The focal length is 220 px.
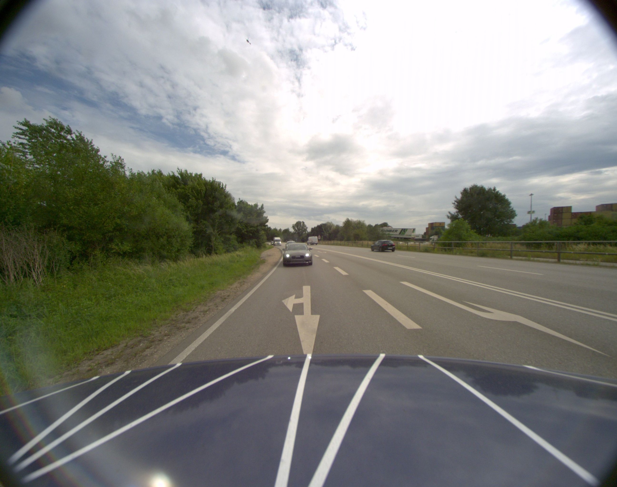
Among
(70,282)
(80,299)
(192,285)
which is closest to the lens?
(80,299)

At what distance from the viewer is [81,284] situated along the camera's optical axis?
21.5ft

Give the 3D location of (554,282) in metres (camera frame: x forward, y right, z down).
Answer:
(7.37, 8.32, 1.24)

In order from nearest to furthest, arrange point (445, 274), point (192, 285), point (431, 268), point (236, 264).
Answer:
point (192, 285)
point (445, 274)
point (431, 268)
point (236, 264)

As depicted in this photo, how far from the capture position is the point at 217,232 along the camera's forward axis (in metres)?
23.7

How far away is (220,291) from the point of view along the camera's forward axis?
749 centimetres

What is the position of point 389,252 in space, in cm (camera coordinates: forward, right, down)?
(2540, 934, 77)

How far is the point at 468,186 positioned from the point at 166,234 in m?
55.6

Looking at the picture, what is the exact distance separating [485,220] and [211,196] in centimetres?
4747

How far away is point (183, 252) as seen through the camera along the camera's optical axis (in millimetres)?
16306

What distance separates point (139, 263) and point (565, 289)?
17.0 meters

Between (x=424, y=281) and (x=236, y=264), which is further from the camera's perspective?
(x=236, y=264)

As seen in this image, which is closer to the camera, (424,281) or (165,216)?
(424,281)

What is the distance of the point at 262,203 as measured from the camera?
43.3 m

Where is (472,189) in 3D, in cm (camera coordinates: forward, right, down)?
(4404, 3310, -1144)

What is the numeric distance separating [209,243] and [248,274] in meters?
13.5

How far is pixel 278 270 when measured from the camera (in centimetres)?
1247

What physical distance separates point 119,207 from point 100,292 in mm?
4545

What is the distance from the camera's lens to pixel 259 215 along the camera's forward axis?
42.3 meters

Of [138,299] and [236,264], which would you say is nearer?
[138,299]

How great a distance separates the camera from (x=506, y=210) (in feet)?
133

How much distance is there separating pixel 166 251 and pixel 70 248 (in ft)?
19.0

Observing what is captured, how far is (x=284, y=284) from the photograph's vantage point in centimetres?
849
